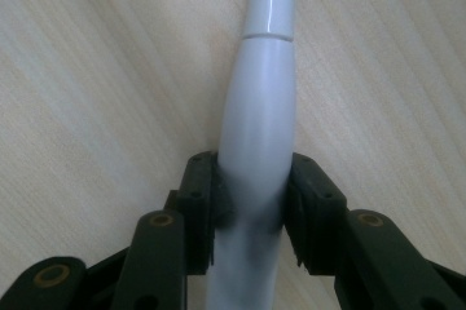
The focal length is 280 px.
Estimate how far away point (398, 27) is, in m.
0.102
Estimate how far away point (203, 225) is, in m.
0.072
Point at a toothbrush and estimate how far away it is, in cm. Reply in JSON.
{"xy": [255, 145], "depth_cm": 8.0}
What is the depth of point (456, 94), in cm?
10.8
